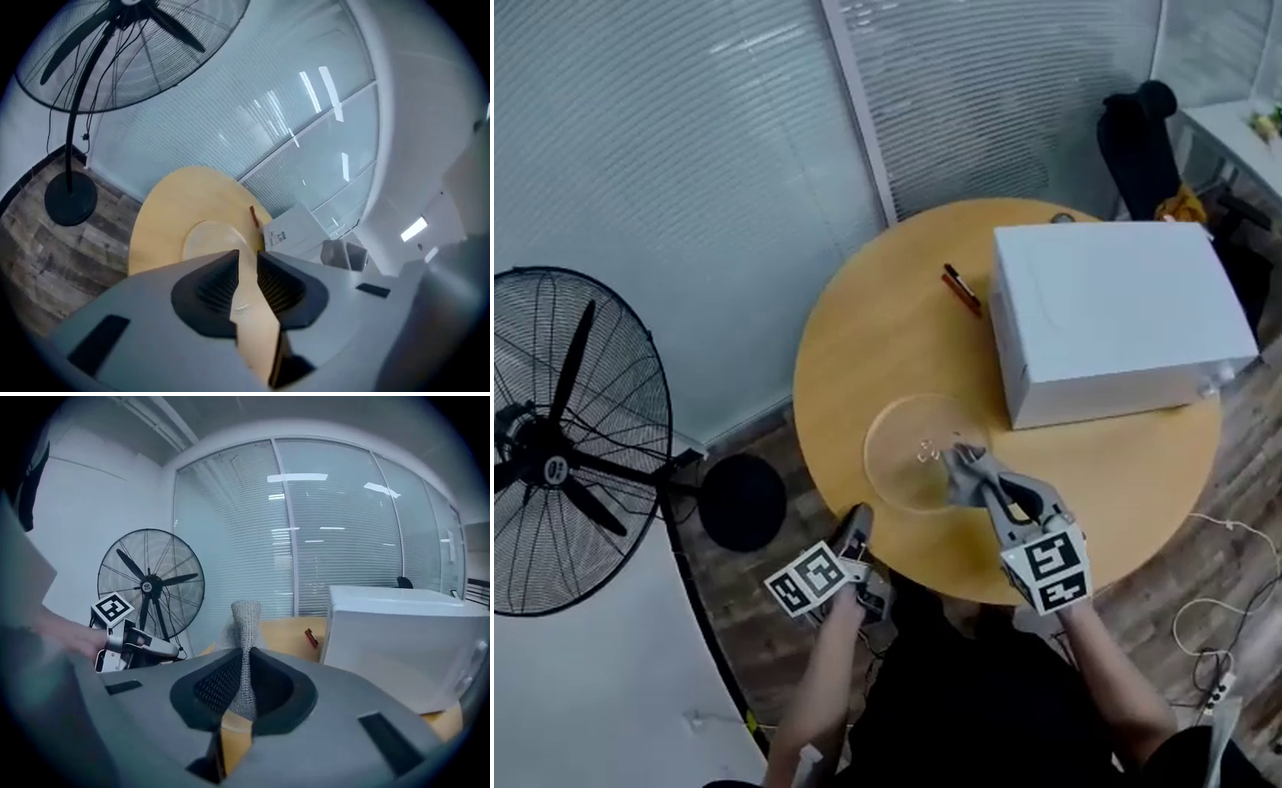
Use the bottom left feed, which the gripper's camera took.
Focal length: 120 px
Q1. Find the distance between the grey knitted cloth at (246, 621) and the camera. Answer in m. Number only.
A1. 0.112

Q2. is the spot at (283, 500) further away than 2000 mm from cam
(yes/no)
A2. No

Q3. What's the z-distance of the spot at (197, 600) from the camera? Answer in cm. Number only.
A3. 80.7

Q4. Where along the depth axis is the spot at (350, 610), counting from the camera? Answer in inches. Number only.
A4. 5.4

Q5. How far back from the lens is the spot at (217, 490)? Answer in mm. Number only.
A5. 815

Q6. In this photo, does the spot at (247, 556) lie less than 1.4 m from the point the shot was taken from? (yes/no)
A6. Yes

